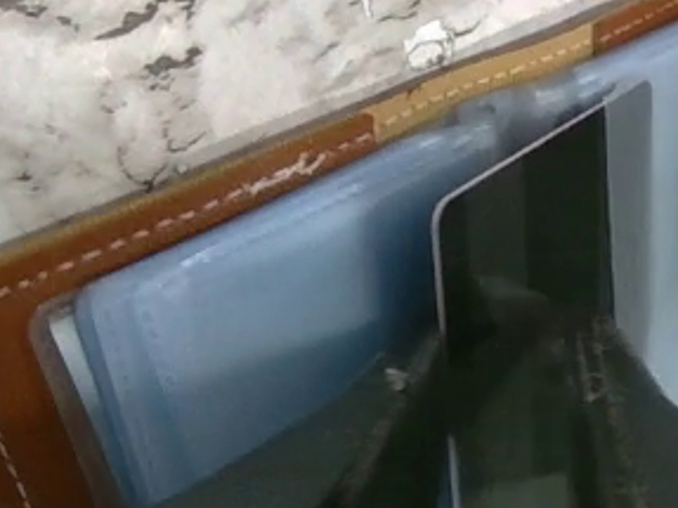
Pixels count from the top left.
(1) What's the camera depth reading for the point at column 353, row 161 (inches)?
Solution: 5.5 in
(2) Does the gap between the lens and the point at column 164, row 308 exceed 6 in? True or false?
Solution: false
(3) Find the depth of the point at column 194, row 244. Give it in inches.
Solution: 5.0 in
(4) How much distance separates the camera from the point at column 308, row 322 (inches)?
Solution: 5.4 in
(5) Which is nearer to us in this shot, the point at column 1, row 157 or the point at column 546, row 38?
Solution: the point at column 1, row 157
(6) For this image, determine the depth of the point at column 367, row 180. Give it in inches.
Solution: 5.4 in
